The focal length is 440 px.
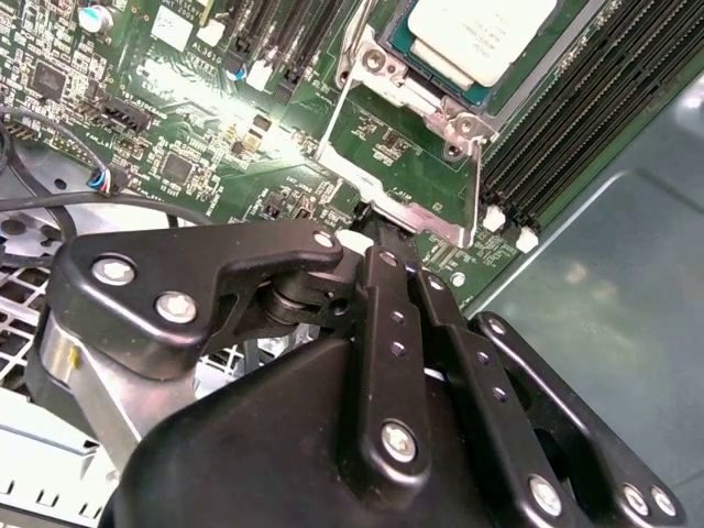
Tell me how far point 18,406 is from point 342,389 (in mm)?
161

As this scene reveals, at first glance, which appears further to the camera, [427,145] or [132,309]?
[427,145]

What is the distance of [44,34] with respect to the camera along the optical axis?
0.552 ft

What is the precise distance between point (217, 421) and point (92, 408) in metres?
0.026

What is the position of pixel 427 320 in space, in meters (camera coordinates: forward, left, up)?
(0.115, -0.020, -0.016)

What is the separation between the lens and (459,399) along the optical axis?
0.089 metres

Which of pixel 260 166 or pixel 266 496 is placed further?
pixel 260 166

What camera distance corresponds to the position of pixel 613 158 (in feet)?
0.639

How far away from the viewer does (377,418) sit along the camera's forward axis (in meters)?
0.066

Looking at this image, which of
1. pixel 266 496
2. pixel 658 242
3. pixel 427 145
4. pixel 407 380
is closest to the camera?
pixel 266 496

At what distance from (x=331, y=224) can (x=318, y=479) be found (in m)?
0.161

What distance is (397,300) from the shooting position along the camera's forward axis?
0.104 m

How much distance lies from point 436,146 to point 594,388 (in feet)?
0.376

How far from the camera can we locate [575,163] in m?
0.193

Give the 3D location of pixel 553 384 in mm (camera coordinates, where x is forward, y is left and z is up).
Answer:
(111, -52, -32)

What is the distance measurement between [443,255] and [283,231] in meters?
0.129

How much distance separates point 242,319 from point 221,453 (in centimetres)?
5.3

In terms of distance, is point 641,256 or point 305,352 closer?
point 305,352

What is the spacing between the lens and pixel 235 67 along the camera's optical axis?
16.0 centimetres

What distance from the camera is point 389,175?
7.88 inches

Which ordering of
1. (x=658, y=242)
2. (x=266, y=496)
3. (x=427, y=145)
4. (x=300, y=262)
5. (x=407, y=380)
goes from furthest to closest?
(x=427, y=145), (x=658, y=242), (x=300, y=262), (x=407, y=380), (x=266, y=496)

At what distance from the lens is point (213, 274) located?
8.5 cm

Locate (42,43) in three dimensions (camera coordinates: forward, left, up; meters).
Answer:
(0.170, 0.122, 0.086)
